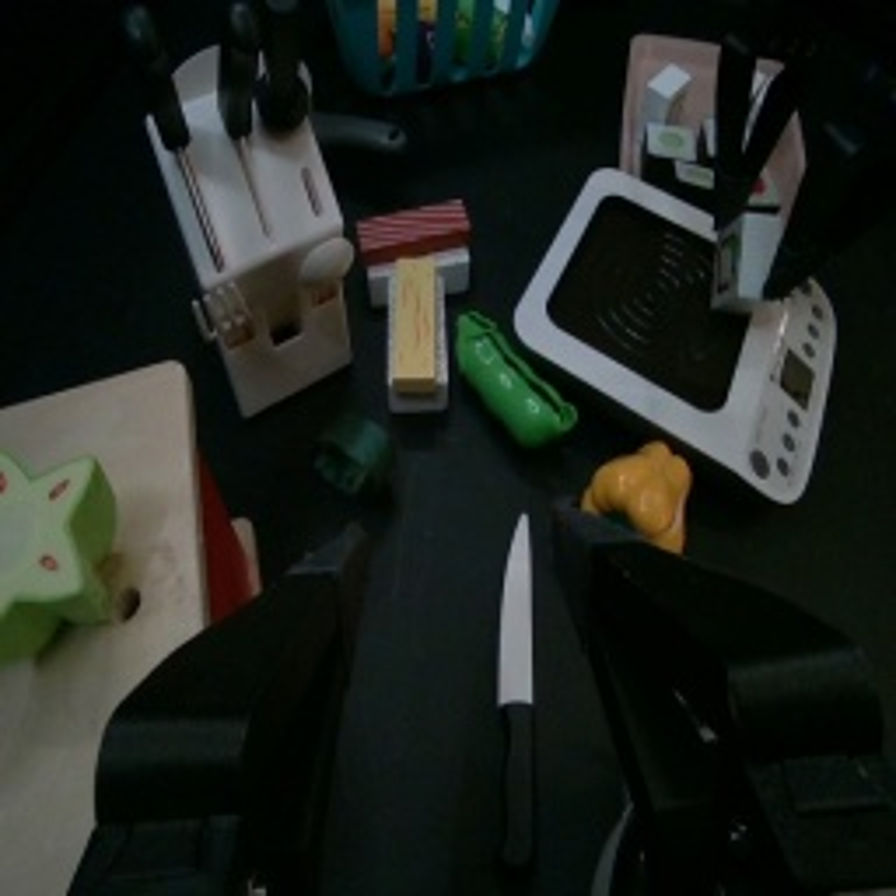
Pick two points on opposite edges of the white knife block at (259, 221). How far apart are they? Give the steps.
Real size ≈ 6.8 cm
Endpoints: (187, 245), (333, 197)
Size in the image = √((333 − 187)² + (245 − 197)²) = 154 px
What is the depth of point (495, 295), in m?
0.36
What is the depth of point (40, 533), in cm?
15.1
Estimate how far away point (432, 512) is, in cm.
30.3
